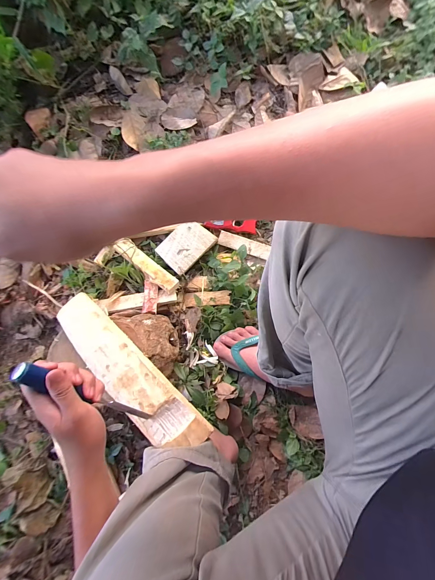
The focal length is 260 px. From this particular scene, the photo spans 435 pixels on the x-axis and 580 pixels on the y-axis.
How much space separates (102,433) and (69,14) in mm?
1032

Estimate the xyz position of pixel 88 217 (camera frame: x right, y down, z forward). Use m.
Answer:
(-0.071, -0.040, 0.145)

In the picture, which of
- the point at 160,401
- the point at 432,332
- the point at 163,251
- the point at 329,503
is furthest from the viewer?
the point at 163,251

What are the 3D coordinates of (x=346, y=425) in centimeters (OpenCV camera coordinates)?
(16.1, 16.9, 32.9)

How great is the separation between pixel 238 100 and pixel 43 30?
1.929 feet

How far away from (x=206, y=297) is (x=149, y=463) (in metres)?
0.345

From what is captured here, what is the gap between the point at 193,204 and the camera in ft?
0.500

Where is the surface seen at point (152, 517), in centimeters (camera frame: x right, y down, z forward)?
(-7.1, 25.1, 29.1)

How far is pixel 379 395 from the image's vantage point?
272mm

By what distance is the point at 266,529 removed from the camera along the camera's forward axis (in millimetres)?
305

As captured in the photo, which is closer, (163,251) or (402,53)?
(163,251)

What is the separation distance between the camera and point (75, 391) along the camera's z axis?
1.053 feet

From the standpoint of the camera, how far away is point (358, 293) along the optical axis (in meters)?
0.218

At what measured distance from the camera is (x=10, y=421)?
623mm

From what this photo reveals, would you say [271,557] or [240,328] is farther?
[240,328]

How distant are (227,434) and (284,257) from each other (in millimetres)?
450

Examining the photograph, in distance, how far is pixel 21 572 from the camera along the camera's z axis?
18.91 inches

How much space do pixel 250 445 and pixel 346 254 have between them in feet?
1.646

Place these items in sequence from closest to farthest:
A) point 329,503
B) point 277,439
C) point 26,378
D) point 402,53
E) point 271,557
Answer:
point 271,557 < point 26,378 < point 329,503 < point 277,439 < point 402,53

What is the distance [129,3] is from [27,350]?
0.978m

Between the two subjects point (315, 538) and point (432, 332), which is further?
point (315, 538)

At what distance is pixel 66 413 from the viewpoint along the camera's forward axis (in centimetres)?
30.1

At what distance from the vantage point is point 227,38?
0.774 metres
